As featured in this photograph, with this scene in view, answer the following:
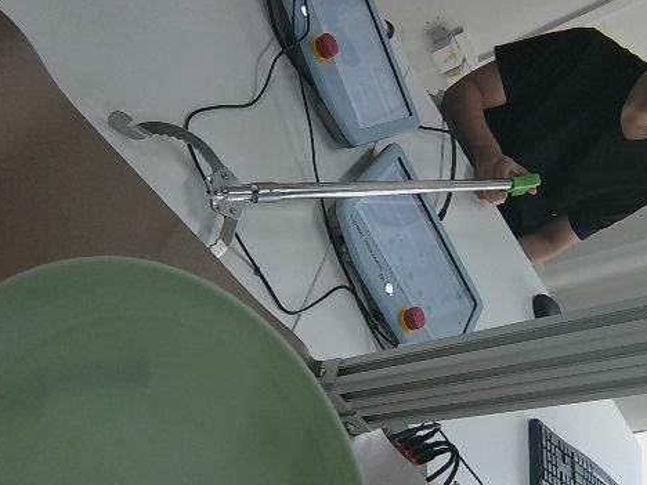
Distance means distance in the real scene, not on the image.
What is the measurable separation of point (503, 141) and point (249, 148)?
0.841m

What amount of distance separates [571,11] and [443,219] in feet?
4.825

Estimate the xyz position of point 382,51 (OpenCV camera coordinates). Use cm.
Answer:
(8.7, -28.0, 95.0)

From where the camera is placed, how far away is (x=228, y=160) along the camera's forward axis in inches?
26.74

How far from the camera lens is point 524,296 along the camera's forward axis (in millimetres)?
1212

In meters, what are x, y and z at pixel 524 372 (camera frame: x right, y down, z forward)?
(0.137, 0.089, 0.427)

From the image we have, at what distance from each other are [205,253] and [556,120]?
3.608 ft

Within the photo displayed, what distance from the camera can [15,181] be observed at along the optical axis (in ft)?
1.238

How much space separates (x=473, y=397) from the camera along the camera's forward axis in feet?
1.492

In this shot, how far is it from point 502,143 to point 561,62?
0.204m

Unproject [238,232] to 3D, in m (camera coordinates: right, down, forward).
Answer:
(-0.086, -0.010, 0.662)

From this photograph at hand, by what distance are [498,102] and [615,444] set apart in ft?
2.673

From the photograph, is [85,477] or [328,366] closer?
[85,477]

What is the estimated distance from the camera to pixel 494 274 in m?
1.124

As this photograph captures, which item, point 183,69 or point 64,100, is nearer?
point 64,100

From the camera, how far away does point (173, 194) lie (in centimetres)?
60.8

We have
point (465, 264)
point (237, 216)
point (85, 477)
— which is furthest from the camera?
point (465, 264)

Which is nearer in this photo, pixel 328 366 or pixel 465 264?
pixel 328 366

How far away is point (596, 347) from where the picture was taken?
388 millimetres

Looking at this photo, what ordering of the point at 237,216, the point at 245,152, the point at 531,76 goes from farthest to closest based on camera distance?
the point at 531,76, the point at 245,152, the point at 237,216

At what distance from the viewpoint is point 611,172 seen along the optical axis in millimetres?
1385

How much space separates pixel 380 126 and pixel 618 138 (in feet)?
2.408

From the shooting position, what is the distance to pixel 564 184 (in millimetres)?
1411
